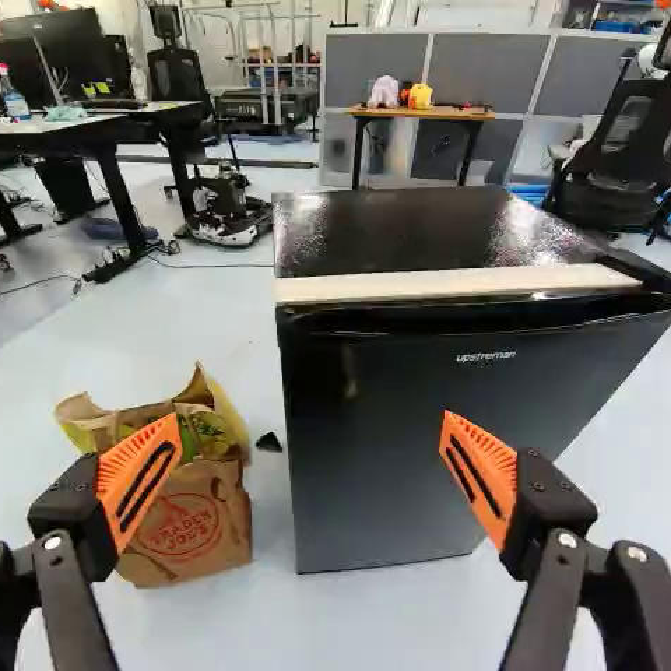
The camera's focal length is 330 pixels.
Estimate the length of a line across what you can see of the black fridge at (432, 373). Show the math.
Physical size: about 43.3 cm
Edge pixels: (283, 385), (643, 357)
Apparent size = sqrt((643 - 283)^2 + (385 - 357)^2) = 361 px
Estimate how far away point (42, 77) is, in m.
1.519
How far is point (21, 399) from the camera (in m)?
1.232
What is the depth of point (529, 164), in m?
2.690
